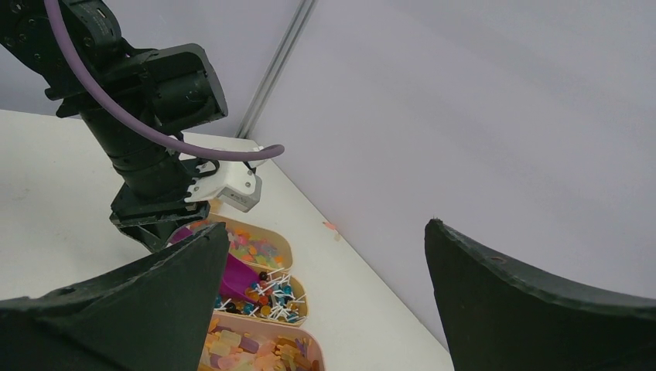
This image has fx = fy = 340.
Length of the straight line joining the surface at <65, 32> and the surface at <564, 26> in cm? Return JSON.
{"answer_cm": 69.8}
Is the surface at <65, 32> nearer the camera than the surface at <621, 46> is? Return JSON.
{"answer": true}
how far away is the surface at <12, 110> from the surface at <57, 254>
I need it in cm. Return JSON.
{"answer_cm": 41.1}
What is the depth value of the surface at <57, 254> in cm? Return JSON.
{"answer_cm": 42.7}
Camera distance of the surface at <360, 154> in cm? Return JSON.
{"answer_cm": 81.8}
